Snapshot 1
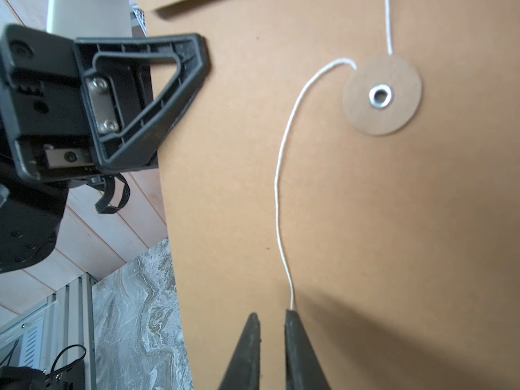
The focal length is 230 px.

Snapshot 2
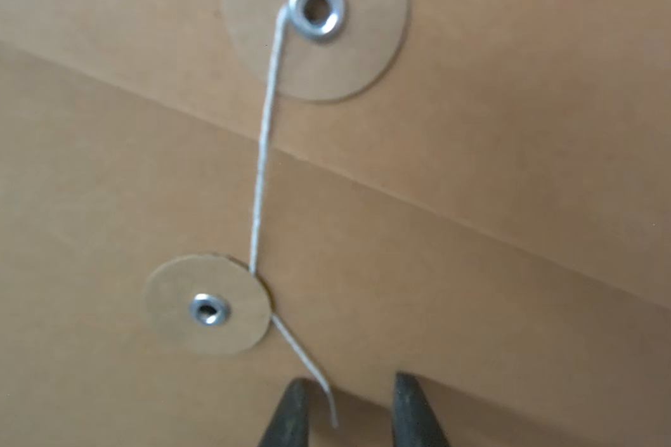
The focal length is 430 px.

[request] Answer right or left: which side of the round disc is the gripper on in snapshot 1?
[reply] Left.
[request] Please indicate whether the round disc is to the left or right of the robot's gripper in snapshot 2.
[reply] Left.
